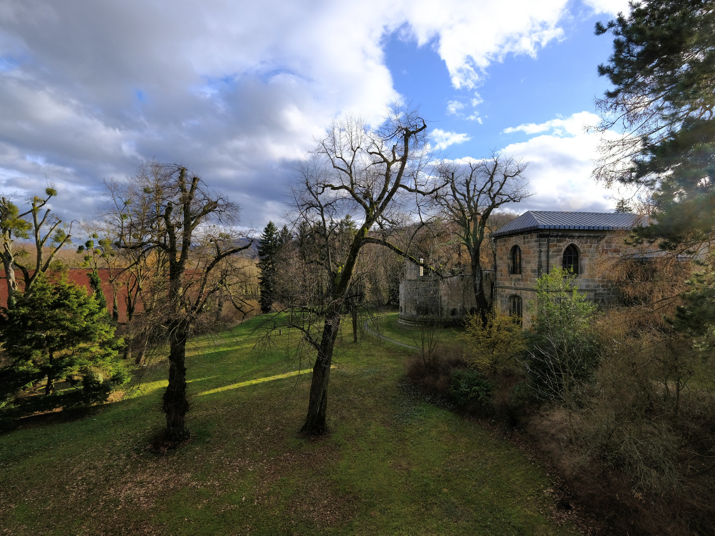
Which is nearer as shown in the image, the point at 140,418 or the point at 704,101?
the point at 704,101

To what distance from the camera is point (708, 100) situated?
5.66m

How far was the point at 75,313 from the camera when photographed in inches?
475

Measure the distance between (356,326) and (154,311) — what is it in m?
13.0

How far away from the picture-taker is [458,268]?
23.0 meters

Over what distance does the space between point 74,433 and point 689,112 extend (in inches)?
712

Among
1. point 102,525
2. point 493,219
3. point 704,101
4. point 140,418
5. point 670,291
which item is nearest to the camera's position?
point 704,101

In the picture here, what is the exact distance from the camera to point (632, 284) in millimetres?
13025

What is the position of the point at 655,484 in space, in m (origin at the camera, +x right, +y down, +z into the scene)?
(5.49, 3.98, 5.96)

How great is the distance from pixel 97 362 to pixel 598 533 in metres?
16.1

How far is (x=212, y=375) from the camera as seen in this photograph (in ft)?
55.1

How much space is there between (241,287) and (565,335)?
11215mm

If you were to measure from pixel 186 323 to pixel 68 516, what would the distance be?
4.57 meters

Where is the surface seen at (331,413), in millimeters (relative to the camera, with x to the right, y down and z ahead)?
(-929, 5242, 11879)

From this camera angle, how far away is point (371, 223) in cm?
992

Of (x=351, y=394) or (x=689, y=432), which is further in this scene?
(x=351, y=394)

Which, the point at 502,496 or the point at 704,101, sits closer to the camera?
the point at 704,101

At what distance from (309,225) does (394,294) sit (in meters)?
27.1

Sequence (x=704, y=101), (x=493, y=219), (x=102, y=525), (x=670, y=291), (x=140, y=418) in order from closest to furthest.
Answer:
(x=704, y=101)
(x=102, y=525)
(x=670, y=291)
(x=140, y=418)
(x=493, y=219)

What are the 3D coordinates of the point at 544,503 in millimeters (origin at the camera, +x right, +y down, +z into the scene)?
(4359, 5479, 7570)

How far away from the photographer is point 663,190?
606 cm

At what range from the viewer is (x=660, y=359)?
7.72 meters

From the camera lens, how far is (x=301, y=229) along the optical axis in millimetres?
10389
